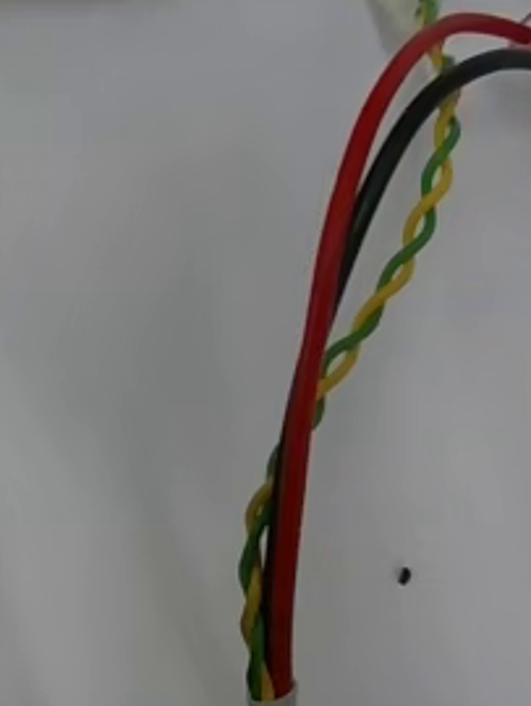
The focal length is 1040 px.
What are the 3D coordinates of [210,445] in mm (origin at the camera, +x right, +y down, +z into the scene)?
(-7, 12, 139)

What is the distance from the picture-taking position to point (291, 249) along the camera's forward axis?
0.13m

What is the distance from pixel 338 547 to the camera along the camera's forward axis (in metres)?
0.14

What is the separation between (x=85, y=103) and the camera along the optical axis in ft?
0.41

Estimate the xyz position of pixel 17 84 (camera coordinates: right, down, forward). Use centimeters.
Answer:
(-3.0, -3.3, 12.6)

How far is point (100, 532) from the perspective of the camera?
14.5cm

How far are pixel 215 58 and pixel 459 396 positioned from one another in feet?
0.17

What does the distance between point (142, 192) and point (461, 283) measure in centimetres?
4.1

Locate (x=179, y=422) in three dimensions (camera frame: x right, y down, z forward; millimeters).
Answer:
(-11, 9, 138)

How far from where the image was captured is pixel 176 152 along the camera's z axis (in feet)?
0.41

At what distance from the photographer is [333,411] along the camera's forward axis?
13.5cm

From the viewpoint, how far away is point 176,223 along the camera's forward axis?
5.10 inches

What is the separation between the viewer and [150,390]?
0.14m

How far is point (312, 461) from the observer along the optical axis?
0.451ft

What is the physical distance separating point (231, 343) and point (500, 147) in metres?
0.04

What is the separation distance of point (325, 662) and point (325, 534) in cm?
2.0

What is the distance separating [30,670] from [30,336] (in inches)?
2.07
